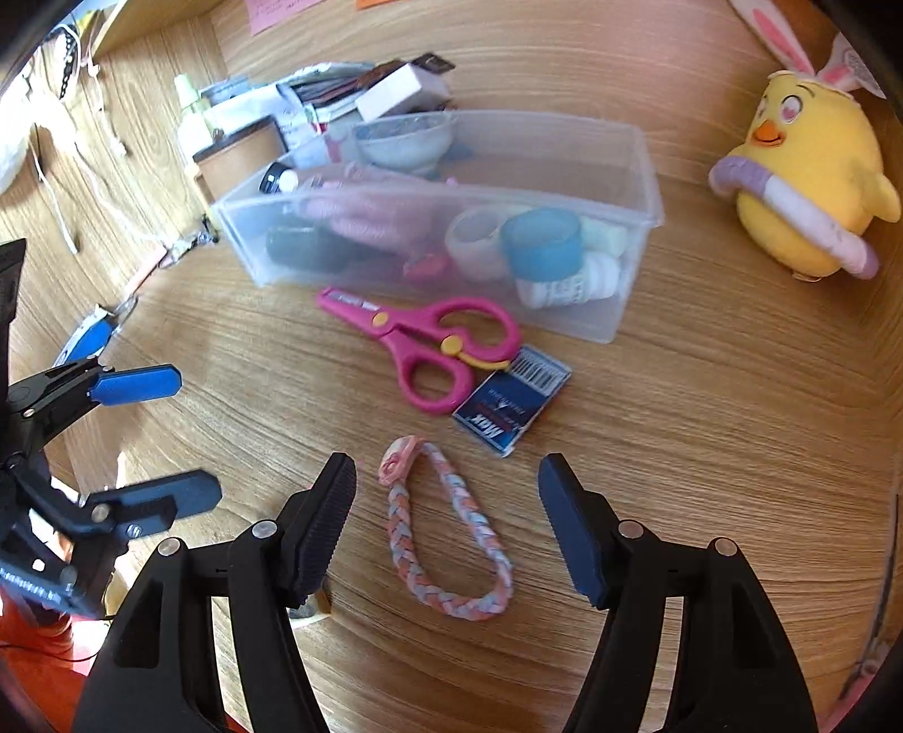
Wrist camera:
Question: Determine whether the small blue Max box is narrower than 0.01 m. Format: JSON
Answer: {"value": false}

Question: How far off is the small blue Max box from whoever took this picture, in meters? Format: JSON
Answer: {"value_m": 0.139}

